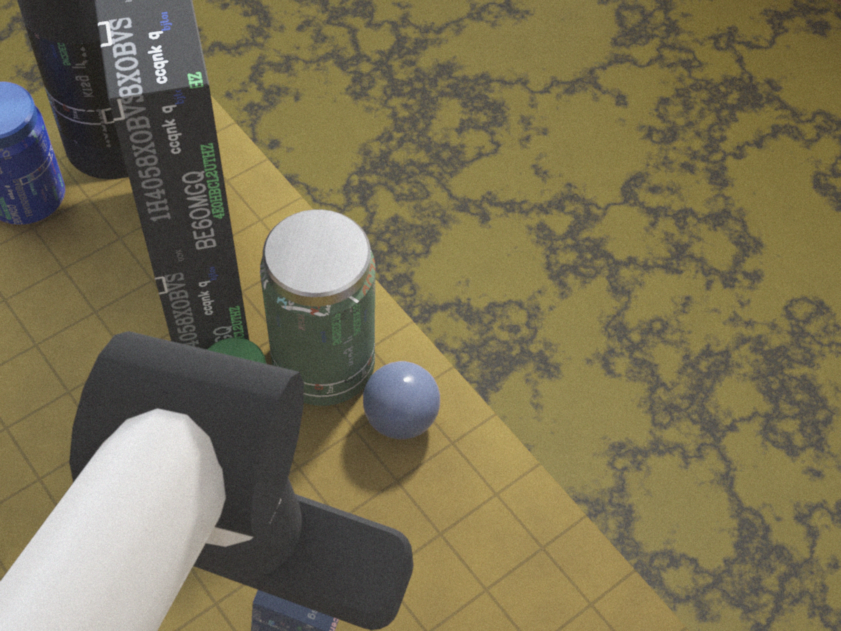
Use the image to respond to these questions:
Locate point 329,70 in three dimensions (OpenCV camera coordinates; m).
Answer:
(-0.154, -0.414, 2.076)

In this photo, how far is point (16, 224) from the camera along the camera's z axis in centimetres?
99.2

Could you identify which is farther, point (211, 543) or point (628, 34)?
point (628, 34)

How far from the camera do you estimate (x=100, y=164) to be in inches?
39.86

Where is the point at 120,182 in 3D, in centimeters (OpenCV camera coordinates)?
(-25.1, -11.1, 102.7)

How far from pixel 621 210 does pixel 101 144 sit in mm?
1101

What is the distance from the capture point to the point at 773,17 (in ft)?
7.158

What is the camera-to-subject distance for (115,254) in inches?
38.85

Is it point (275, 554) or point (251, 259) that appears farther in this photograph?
point (251, 259)

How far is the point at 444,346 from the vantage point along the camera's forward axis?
1783 millimetres

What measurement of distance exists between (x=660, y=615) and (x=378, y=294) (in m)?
0.326

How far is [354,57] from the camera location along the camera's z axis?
2094 millimetres

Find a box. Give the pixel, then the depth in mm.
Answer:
(174,163), 723 mm

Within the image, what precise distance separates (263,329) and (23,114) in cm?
24.1

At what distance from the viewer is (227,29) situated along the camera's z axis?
6.957 ft

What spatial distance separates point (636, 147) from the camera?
78.91 inches

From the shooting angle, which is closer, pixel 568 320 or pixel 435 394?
pixel 435 394

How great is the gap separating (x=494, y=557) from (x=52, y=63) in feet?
1.607
